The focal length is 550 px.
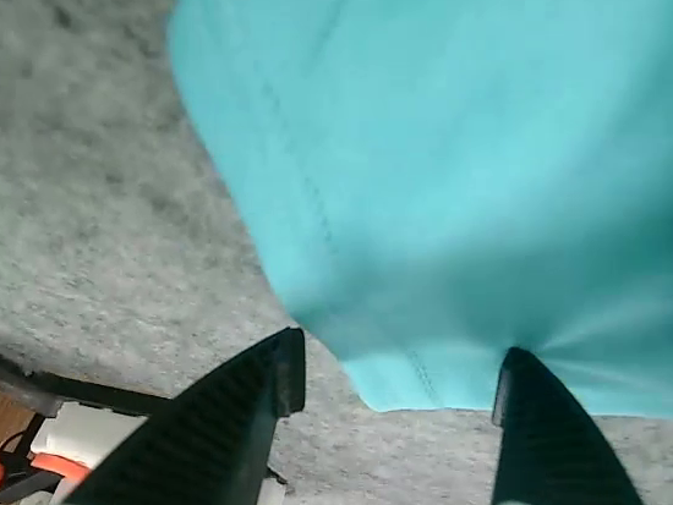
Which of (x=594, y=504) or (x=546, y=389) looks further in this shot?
(x=546, y=389)

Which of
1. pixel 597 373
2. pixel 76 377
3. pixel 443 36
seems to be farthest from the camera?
pixel 76 377

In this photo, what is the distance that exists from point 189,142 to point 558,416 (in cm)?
7.2

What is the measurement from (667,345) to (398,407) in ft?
0.226

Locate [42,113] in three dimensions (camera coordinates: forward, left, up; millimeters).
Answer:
(86, 45, 22)

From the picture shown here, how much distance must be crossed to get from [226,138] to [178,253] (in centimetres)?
3.7

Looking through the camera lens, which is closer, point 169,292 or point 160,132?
point 160,132

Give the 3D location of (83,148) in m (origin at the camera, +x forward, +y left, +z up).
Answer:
(0.090, 0.041, 0.017)

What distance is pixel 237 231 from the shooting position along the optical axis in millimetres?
98

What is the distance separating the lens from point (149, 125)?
82mm

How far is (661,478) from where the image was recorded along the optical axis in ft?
0.443

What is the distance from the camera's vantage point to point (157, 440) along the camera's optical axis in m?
0.090

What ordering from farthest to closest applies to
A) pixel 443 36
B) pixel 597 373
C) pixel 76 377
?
pixel 76 377, pixel 597 373, pixel 443 36

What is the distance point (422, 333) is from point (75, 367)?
135 mm

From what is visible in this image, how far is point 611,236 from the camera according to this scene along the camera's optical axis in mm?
78

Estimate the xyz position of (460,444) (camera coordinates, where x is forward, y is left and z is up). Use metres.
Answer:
(0.153, -0.034, -0.053)

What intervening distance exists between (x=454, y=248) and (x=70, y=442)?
0.187 metres

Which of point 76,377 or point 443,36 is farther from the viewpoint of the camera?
point 76,377

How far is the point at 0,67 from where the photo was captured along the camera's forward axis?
8.0 cm

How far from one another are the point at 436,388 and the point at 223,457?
2.25 inches

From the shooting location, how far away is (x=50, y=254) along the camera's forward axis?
0.125 m

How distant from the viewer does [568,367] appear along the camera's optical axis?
0.107 metres

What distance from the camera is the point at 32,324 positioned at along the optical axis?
0.543 ft
